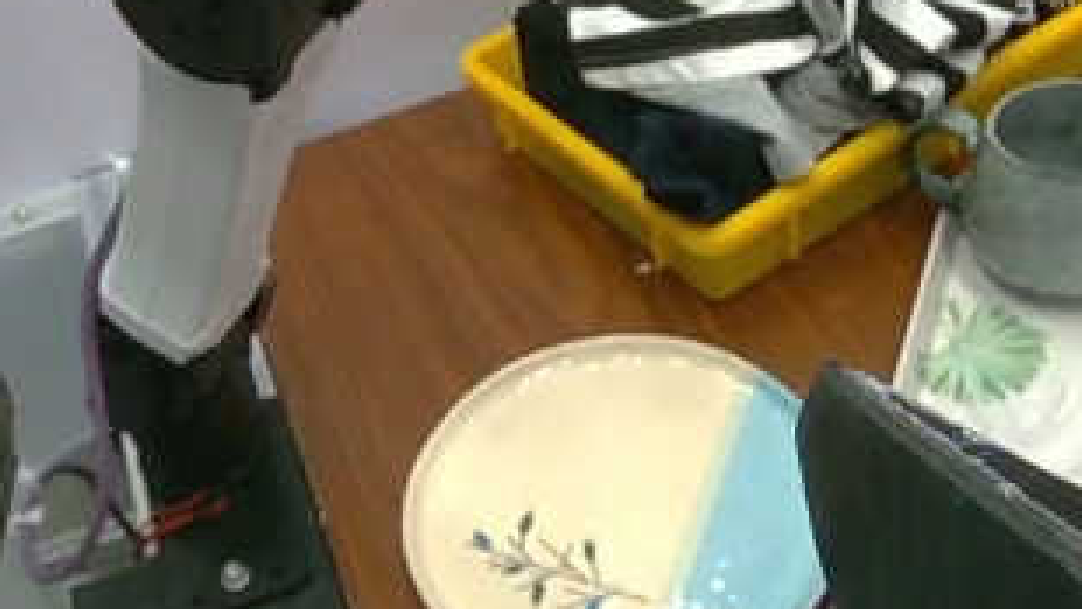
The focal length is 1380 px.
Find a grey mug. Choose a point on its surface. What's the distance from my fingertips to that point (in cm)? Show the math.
Where the fingertips would meet: pixel (403, 390), depth: about 14.9 cm
Grey mug: pixel (1062, 201), depth: about 65.1 cm
Forward = object depth - fingertip depth = 65.1 - 14.9 = 50.2 cm
Right of the fingertips: about 30.8 cm
Down from the fingertips: about -2.9 cm
Total distance = sqrt(forward^2 + right^2 + down^2) = sqrt(50.2^2 + 30.8^2 + (-2.9)^2) = 59.0 cm
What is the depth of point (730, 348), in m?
0.727
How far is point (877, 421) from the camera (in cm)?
12.5
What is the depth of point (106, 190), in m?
0.930
